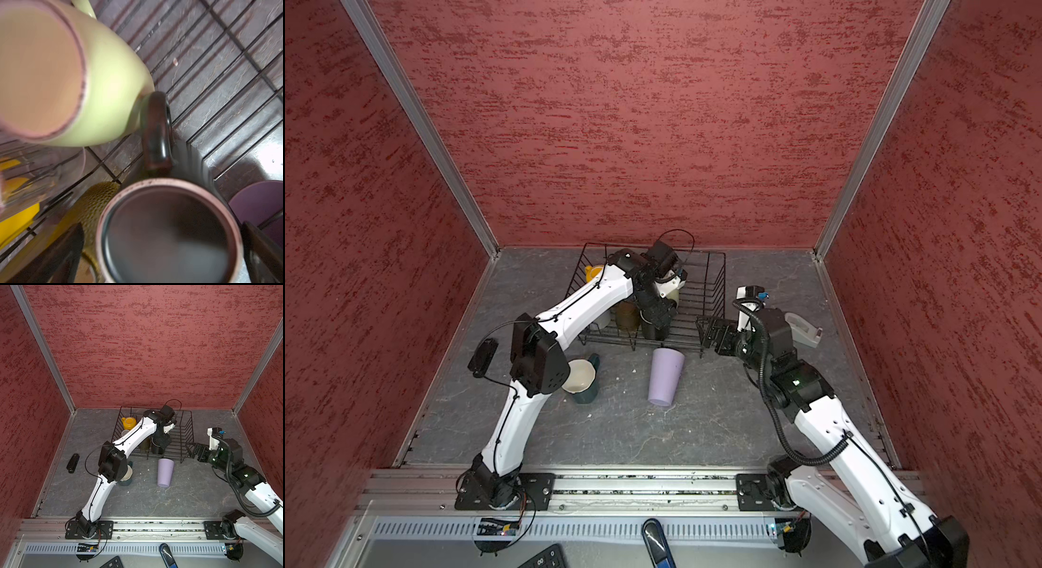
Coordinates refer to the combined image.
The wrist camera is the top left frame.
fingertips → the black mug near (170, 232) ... 1.1cm.
